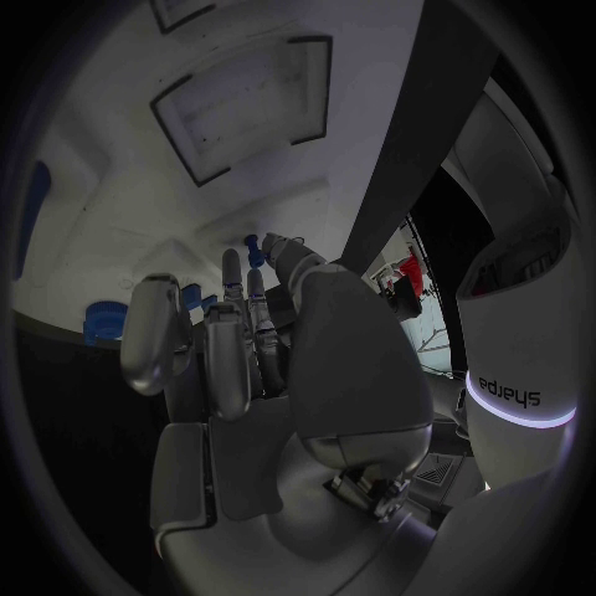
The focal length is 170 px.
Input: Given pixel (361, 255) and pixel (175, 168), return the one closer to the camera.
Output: pixel (175, 168)
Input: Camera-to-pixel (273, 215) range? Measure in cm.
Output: 12.9cm
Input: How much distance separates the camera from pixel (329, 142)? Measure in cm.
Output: 9.3cm
